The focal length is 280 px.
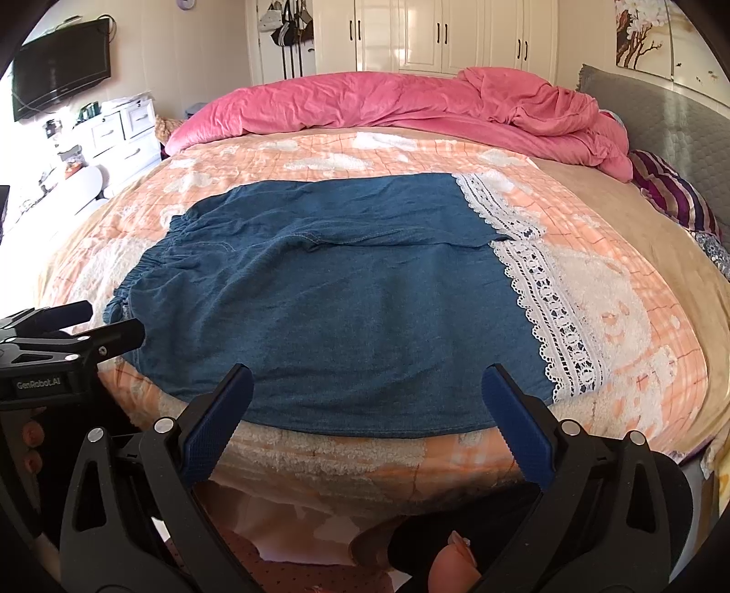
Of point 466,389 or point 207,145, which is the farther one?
point 207,145

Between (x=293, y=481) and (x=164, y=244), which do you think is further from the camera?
(x=164, y=244)

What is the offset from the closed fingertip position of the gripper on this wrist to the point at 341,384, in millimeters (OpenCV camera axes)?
(-17, 29, 58)

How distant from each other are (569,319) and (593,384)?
67 millimetres

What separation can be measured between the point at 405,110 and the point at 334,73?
0.31 meters

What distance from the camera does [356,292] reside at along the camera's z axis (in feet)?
0.80

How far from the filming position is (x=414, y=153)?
54.8 centimetres

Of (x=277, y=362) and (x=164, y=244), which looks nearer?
(x=277, y=362)

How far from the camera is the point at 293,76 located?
2606mm

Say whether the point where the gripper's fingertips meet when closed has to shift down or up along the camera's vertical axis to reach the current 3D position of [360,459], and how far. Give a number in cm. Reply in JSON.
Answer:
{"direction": "down", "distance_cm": 8.0}

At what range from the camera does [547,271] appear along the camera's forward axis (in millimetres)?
249

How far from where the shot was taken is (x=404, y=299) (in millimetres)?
237

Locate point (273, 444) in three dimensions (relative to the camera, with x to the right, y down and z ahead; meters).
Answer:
(-0.065, 0.111, 0.172)

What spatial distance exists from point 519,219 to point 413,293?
24.0 cm

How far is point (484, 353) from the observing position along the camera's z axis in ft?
0.65

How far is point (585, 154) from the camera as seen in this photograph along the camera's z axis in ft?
2.12

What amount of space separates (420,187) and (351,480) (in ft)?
1.28

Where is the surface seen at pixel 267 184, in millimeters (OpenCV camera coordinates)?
(-145, -160, 385)

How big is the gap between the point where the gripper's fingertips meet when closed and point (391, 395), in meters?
0.06

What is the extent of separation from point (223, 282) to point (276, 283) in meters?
0.06

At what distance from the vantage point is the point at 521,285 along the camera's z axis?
0.24 meters

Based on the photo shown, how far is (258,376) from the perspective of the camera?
0.19 m

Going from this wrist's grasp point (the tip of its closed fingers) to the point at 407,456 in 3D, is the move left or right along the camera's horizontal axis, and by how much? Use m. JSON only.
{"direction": "right", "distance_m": 0.029}

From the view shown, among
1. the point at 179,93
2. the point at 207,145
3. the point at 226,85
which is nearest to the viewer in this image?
the point at 207,145

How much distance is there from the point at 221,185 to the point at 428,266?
42.9 centimetres

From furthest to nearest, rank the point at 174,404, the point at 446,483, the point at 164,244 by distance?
the point at 164,244, the point at 174,404, the point at 446,483

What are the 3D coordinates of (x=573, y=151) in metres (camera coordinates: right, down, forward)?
(0.687, -0.458, 0.647)
